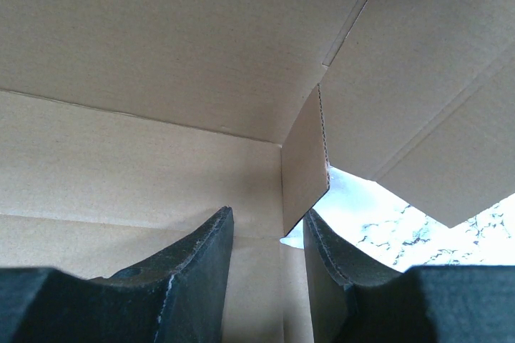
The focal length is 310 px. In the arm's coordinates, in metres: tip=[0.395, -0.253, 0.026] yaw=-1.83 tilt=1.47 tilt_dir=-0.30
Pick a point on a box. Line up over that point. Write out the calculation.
Box: at (438, 111)
Where the gripper would land: (258, 224)
Offset right in the image: about 0.063 m
Offset up in the image: about 0.038 m
Image right, in the arm's axes = (cos(yaw), sin(yaw)) = (cos(-1.83), sin(-1.83)) = (-0.256, -0.967)
Image up, in the arm's axes = (-sin(yaw), cos(yaw)) = (0.967, -0.256)
Move = offset right * image right + offset up * image up = 0.063 * (-0.256, -0.967) + 0.038 * (0.967, -0.256) = (0.021, -0.071) m
Target = tip + move = (0.395, -0.253) + (0.021, -0.071) = (0.416, -0.324) m
Distance to move = sqrt(0.021^2 + (-0.071)^2) = 0.074 m
Lined up before the move (within 0.02 m)? 0.074 >= 0.02, so no
